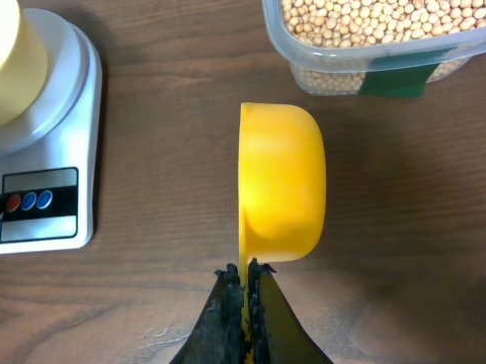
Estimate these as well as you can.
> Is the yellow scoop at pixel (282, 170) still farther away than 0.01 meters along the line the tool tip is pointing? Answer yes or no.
Yes.
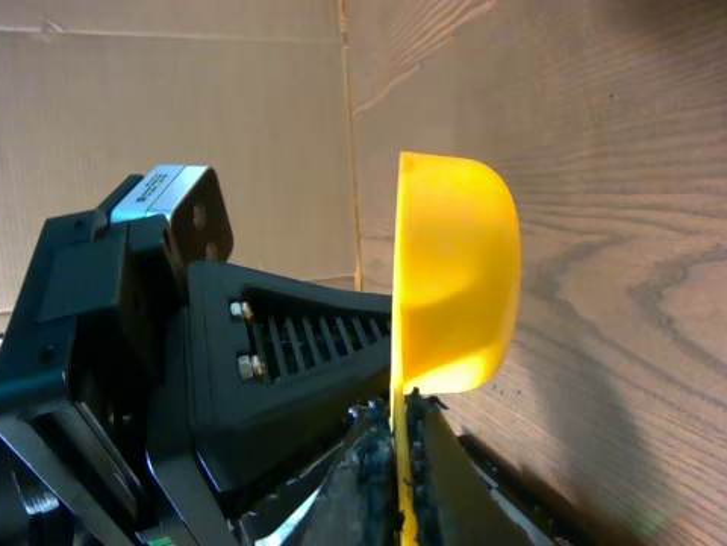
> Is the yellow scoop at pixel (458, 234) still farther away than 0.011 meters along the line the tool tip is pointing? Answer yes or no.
Yes.
